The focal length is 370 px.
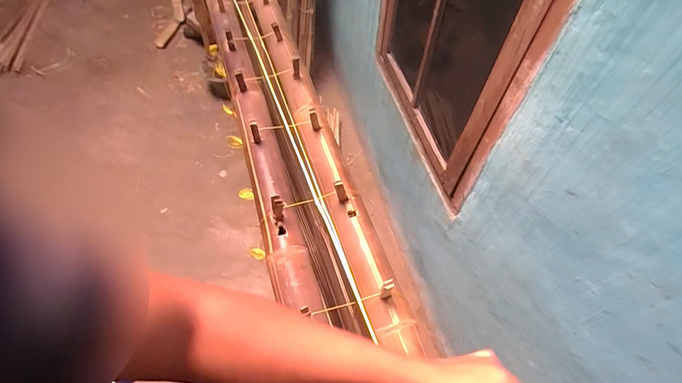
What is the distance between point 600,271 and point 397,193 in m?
0.982

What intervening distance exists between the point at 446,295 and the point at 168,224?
46.70 inches

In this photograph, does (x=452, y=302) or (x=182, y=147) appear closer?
(x=452, y=302)

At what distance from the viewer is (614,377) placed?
55.4cm

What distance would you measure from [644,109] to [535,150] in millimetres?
199

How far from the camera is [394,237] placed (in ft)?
5.188

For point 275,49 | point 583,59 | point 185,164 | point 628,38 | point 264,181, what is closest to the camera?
point 628,38

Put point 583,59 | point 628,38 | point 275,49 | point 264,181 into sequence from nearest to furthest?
1. point 628,38
2. point 583,59
3. point 264,181
4. point 275,49

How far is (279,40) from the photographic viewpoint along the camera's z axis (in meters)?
0.976

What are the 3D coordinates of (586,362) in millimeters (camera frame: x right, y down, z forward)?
(395, 276, 599)

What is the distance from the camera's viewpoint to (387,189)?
165.0 centimetres

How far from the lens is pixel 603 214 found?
1.679 ft

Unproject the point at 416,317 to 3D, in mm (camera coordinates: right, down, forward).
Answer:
(293, 490, 1455)

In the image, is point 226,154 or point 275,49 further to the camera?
point 226,154

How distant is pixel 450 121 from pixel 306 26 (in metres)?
1.071

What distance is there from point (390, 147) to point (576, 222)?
96.8 cm

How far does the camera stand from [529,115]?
0.621 meters

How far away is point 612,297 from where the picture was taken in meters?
0.525

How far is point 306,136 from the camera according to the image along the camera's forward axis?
0.786 meters

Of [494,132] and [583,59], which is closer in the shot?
[583,59]

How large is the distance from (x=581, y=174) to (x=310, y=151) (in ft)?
1.567

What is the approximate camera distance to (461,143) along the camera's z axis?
2.830 feet

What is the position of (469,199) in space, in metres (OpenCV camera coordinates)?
(0.306, 0.018, 0.892)
